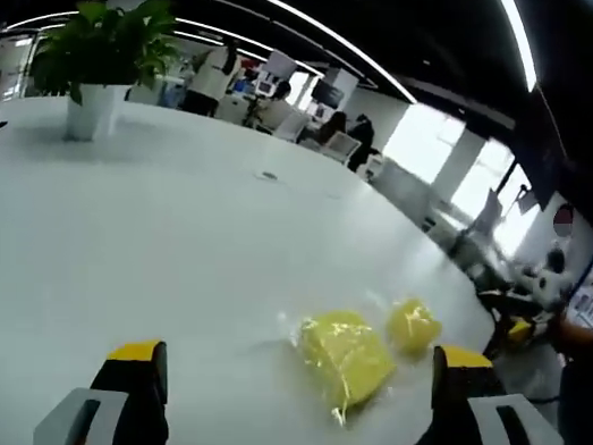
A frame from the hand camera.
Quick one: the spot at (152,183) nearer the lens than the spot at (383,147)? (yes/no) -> Yes.
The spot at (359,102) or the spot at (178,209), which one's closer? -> The spot at (178,209).
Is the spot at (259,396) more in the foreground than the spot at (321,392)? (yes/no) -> Yes.
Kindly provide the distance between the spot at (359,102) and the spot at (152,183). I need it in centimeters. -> 649.7 cm.
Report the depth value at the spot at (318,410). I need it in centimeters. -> 16.1 cm.
